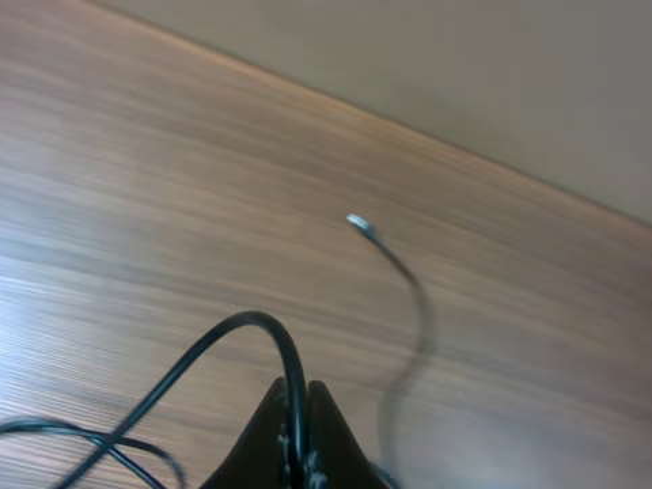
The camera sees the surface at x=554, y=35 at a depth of 364 millimeters.
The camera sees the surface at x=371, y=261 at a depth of 420 millimeters.
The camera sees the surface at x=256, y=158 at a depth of 413 millimeters.
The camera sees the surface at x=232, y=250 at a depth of 376 millimeters.
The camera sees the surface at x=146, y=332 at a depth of 332 millimeters.
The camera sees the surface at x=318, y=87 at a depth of 465 millimeters.
